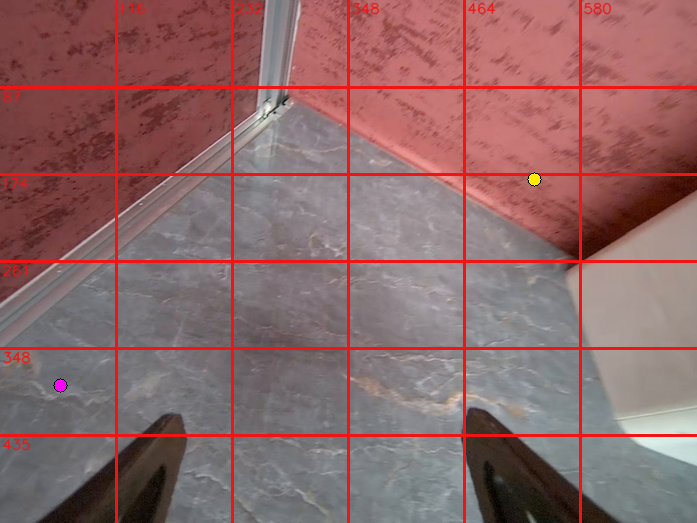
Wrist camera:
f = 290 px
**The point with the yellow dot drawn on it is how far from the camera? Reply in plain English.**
Roughly 16.7 inches from the viewpoint.

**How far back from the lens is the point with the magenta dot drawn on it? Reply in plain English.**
I'd say 6.8 inches.

